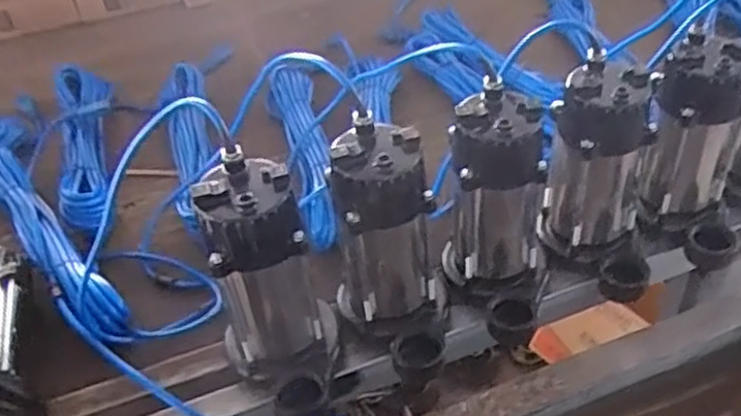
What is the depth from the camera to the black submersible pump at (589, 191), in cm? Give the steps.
Edges: (604, 53), (600, 292)
True size parallel to the image plane ≈ 26.4 cm
Apparent size = √((604 - 600)² + (292 - 53)²) = 239 px
Focal length ≈ 750 px
Distance = focal length × true size / apparent size = 750 × 26.4 / 239 = 82.8 cm
